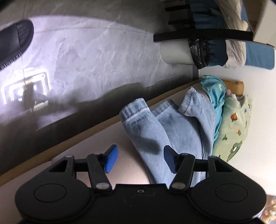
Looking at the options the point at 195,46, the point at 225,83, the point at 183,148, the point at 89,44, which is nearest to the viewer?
the point at 183,148

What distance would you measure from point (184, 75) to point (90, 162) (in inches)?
44.59

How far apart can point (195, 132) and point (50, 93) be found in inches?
17.02

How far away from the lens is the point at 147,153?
17.7 centimetres

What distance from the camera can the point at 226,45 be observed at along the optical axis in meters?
0.539

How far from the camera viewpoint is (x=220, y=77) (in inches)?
39.56

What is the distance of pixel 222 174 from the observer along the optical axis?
2.44 inches

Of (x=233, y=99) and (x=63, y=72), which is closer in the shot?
(x=63, y=72)

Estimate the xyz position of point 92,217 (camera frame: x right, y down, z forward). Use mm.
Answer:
(-20, 40, 37)

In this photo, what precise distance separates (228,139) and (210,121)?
1.428 ft

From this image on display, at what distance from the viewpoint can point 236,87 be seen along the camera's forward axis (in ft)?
2.770

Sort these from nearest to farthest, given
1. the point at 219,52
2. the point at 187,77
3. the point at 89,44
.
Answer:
the point at 89,44 → the point at 219,52 → the point at 187,77

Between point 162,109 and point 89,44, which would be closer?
point 162,109

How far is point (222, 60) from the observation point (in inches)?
23.82

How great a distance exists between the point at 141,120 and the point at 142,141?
0.031m

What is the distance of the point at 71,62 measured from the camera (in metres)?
0.356

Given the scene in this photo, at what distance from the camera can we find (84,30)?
0.350m

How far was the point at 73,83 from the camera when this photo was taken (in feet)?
1.261

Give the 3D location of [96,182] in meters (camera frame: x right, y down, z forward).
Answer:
(-0.025, 0.036, 0.062)

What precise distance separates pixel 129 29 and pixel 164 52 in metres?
0.288

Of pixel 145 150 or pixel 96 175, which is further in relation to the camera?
pixel 145 150

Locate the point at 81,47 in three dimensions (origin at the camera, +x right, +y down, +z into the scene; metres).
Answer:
(-0.209, -0.248, 0.367)

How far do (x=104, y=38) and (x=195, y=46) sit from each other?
1.500ft
